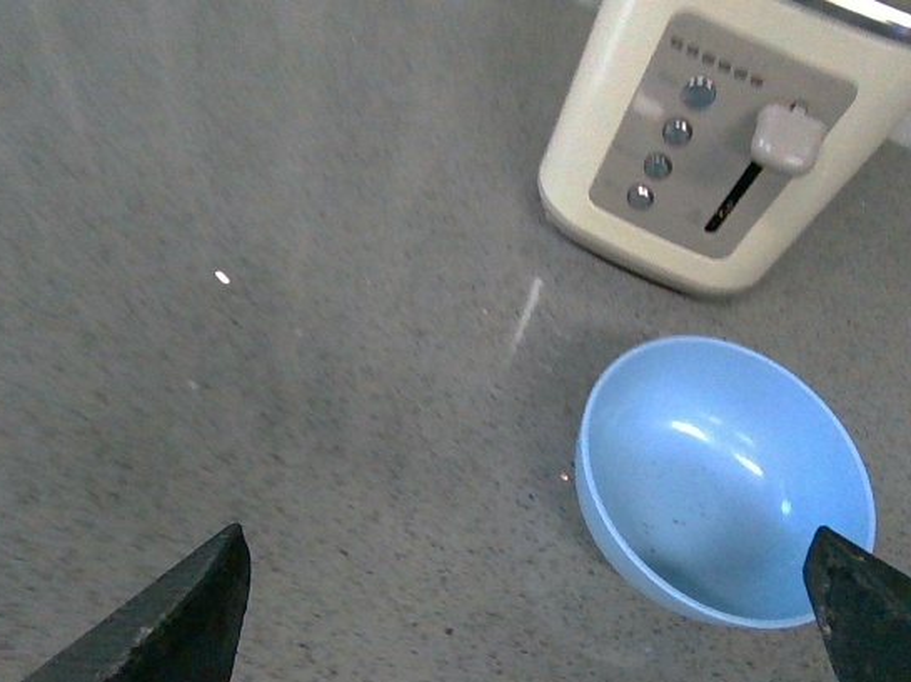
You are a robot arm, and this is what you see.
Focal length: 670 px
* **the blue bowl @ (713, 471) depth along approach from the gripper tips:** 20.2 cm.
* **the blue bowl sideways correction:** Right: 12.2 cm.
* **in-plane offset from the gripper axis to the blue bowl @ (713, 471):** Right: 12.2 cm, then down: 12.8 cm.
